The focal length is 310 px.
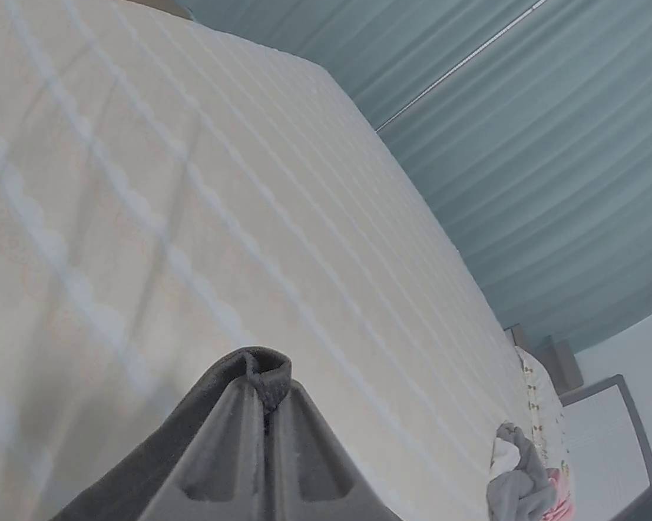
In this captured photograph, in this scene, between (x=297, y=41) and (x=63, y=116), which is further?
(x=297, y=41)

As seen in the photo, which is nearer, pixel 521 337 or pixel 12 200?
pixel 12 200

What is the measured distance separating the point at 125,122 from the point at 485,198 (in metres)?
1.502

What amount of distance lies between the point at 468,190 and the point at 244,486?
5.072 ft

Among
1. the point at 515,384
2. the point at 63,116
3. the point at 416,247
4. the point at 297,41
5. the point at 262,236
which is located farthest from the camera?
the point at 297,41

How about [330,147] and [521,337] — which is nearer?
[330,147]

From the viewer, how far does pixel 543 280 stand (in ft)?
4.778

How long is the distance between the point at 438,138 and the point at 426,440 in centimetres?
129.1

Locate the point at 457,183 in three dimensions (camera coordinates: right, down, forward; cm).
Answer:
(62.7, -34.6, 138.8)

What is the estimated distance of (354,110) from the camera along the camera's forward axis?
3.379ft

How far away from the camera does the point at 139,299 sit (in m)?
0.169

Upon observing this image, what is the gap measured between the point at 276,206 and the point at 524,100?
1.374m

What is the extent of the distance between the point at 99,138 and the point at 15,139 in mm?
68

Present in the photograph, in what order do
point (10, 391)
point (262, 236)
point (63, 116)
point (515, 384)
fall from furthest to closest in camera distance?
point (515, 384) → point (262, 236) → point (63, 116) → point (10, 391)

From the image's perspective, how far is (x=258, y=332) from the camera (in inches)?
9.40

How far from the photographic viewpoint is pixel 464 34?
108.0 cm

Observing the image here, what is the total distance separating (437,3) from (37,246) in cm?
158.5

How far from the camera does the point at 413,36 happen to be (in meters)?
1.144

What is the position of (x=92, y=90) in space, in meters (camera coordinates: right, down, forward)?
(-0.206, -0.152, 0.197)

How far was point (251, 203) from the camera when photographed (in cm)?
30.7

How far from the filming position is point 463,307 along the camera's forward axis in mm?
827

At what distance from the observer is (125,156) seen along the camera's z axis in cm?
20.2

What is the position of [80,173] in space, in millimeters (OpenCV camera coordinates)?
(-170, -58, 165)
